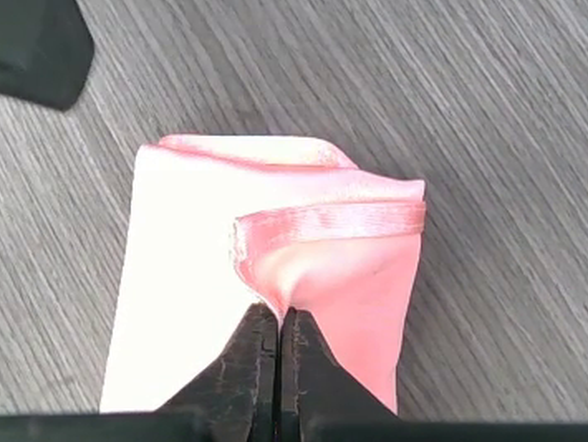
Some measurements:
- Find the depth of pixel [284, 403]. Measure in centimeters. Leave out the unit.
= 9.1
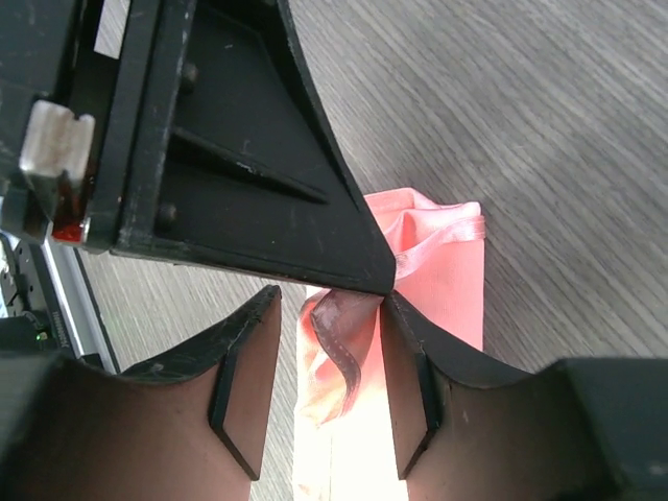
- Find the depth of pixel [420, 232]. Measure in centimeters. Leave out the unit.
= 16.0
